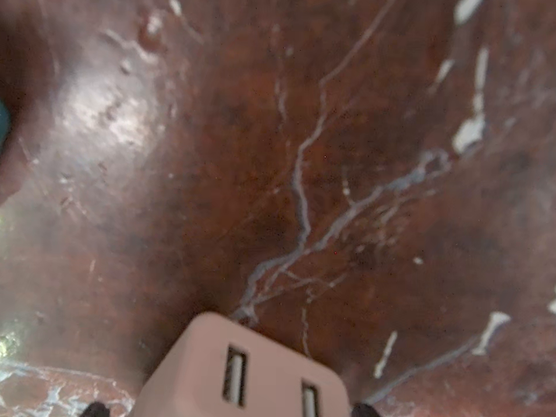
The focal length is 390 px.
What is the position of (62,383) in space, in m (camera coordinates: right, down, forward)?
(-0.064, 0.048, 0.109)

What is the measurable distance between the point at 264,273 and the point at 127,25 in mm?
51

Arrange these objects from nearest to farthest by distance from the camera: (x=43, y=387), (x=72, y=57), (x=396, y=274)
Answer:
(x=72, y=57), (x=396, y=274), (x=43, y=387)

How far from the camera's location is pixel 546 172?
0.070 m

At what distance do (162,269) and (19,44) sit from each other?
0.158 feet

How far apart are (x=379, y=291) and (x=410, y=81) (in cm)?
4.1

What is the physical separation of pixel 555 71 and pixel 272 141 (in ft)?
0.135

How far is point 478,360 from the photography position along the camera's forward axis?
0.311 feet

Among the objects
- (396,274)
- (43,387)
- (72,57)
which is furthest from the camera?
(43,387)

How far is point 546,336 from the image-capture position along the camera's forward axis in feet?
0.295

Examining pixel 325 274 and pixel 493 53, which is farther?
pixel 325 274

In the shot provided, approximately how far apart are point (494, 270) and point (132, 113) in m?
0.072

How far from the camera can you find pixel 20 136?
67 millimetres

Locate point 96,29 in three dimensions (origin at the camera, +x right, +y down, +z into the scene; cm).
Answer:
(-2.8, -2.6, 5.7)

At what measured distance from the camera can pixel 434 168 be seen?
7.0 centimetres

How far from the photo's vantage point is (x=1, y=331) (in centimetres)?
9.8

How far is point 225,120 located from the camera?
6.5 cm

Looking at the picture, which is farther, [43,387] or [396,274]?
[43,387]

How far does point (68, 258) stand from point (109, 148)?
30 mm

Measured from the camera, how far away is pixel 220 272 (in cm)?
8.4

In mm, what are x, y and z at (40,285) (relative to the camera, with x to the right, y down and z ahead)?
(-57, 17, 88)

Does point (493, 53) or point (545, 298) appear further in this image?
point (545, 298)

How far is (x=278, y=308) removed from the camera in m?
0.089
